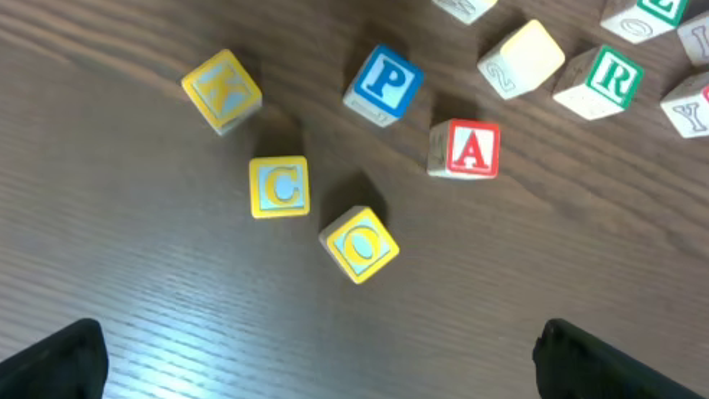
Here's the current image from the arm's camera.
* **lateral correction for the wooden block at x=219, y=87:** left
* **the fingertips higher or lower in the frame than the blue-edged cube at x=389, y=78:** lower
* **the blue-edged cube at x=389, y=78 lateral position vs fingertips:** 1.5 inches right
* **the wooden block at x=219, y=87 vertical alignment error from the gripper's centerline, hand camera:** 0.4 inches up
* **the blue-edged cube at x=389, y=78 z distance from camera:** 9.8 inches
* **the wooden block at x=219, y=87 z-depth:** 9.3 inches
